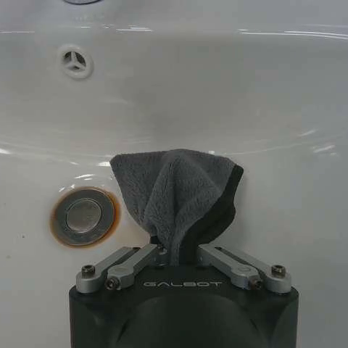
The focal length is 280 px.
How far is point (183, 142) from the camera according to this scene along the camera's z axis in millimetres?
252

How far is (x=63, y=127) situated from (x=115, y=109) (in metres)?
0.059

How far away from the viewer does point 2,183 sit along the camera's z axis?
0.269 metres

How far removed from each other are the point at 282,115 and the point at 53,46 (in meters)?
0.180

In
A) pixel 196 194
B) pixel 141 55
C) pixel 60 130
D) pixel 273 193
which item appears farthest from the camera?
pixel 60 130

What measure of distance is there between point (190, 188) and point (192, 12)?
125 millimetres

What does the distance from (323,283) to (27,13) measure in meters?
0.293

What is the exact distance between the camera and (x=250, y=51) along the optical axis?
19.6 centimetres

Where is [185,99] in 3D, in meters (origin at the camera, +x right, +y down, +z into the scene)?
(0.009, -0.059, 0.227)

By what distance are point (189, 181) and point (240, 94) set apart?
0.083 m

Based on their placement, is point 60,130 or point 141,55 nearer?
point 141,55

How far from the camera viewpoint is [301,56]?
0.629 feet

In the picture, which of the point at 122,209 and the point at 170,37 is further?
the point at 122,209

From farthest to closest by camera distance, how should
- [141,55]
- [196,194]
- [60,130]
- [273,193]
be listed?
[60,130] > [273,193] > [141,55] > [196,194]

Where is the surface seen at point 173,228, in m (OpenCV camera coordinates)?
(0.000, 0.033, 0.172)

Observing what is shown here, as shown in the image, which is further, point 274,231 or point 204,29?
point 274,231

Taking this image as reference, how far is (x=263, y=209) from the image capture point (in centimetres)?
23.1

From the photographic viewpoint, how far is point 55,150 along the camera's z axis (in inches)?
10.87

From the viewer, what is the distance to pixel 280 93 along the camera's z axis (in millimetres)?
208

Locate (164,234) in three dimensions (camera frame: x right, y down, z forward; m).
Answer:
(-0.006, 0.037, 0.170)

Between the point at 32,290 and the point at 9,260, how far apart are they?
0.037 meters

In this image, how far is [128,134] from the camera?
256 millimetres

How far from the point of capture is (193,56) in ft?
0.665
